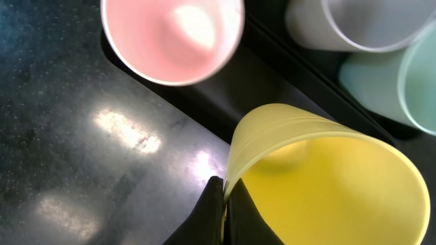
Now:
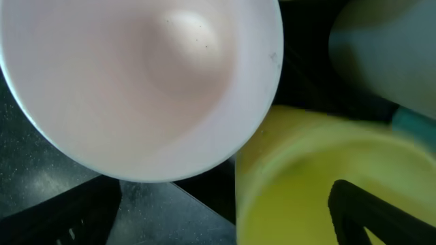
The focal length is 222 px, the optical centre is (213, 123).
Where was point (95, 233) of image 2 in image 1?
on the gripper
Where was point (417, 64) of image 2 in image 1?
[320, 21]
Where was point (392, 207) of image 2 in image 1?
on the gripper
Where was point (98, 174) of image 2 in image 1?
hidden
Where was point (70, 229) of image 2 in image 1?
on the gripper
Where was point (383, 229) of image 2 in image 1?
on the gripper
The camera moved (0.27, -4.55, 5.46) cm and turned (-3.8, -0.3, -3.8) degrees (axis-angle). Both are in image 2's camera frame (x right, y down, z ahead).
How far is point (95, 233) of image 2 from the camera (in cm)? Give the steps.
Match in image 1: it moves with the camera, so can't triangulate
Depth ≈ 8.4 cm
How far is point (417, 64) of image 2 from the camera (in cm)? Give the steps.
Match in image 1: (320, 21)
Lens distortion: small
Without the rotation = (320, 21) rotated by (3.8, 0.3, 3.8) degrees = (332, 10)
Shift in x = 332 − 417 = -85 px
Pixels from centre = 332 − 213 = 119 px
Depth = (focal length × move right − pixels from centre × move ahead) / shift = (222 × 0.27 − 119 × 5.46) / (-85) = (59.94 − 649.74) / (-85) = -589.8 / (-85) = 6.9 cm
